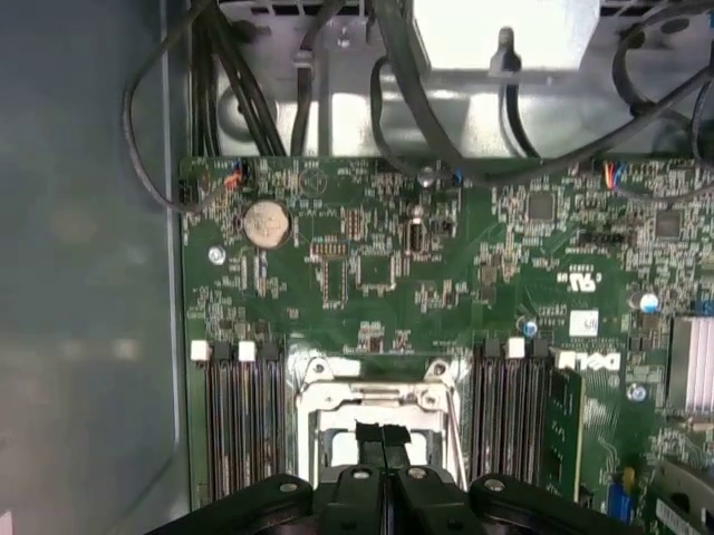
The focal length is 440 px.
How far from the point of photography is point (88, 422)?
137 mm

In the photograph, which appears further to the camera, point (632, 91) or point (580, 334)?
point (580, 334)

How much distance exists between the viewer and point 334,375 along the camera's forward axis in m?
0.207

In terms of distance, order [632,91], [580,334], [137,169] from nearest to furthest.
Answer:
[137,169]
[632,91]
[580,334]

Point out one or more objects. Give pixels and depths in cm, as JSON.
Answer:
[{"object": "coin battery", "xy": [266, 223], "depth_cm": 19.5}]

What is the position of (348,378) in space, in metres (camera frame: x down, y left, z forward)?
(0.049, 0.003, 0.207)

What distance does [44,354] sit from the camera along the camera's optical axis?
11.7 centimetres

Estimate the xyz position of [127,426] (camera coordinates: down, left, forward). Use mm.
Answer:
(56, 84, 161)

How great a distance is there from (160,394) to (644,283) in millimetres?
222

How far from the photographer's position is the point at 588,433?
21.0cm

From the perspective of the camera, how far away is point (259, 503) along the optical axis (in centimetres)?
9.6

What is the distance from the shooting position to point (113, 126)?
0.150 meters

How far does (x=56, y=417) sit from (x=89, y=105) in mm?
94

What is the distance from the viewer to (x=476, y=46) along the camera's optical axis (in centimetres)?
11.4

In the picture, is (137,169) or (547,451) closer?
(137,169)

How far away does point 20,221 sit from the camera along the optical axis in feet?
0.354

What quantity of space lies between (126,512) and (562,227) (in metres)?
0.213
